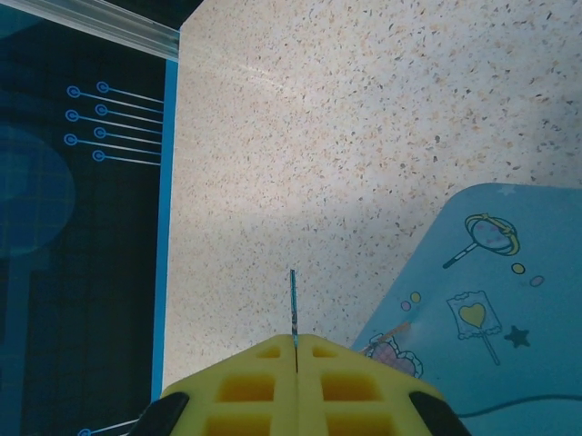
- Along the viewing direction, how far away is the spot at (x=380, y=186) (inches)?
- I'd estimate 9.5 inches.
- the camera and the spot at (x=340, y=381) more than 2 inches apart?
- yes
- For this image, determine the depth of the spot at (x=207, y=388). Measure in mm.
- Approximately 66 millimetres.
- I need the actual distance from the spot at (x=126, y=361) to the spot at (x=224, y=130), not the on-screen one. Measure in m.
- That's roughly 0.417 metres.
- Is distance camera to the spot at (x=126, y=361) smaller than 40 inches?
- yes
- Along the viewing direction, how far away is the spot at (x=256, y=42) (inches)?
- 14.8 inches, roughly.
